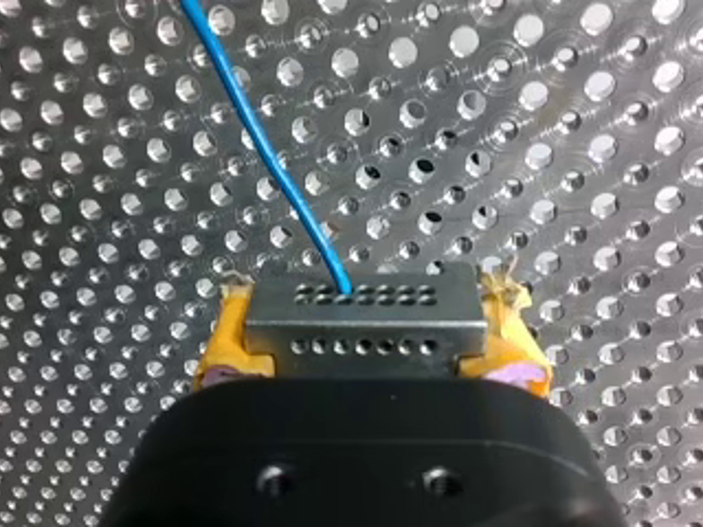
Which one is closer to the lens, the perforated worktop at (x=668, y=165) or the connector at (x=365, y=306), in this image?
connector

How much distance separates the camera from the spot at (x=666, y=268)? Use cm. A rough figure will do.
23

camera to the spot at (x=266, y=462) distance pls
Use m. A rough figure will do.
0.07

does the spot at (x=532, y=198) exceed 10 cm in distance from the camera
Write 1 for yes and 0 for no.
1

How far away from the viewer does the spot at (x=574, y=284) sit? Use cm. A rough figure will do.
24

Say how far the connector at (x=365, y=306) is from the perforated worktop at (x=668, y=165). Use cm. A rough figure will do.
14

